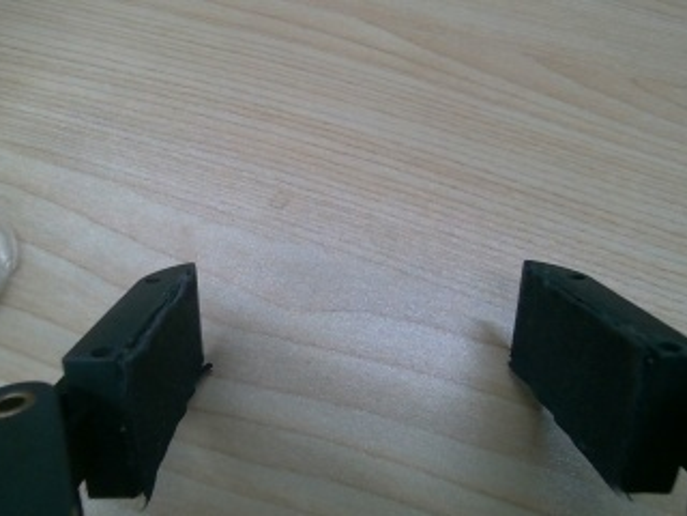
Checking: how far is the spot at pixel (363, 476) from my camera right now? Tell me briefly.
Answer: It's roughly 9.5 cm from the lens.
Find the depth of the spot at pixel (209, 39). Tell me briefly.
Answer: I'd estimate 16.1 cm.
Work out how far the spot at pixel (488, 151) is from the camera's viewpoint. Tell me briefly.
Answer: I'd say 14.1 cm.
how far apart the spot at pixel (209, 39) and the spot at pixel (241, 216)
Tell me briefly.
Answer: Roughly 7.7 cm in a straight line.
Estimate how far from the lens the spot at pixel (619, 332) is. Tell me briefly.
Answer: Its depth is about 6.7 cm.
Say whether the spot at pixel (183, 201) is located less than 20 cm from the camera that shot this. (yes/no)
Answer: yes
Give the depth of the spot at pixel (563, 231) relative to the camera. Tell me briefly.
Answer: The camera is 12.8 cm from the spot at pixel (563, 231).
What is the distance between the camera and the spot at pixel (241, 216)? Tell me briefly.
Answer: Roughly 12.5 cm from the viewpoint.
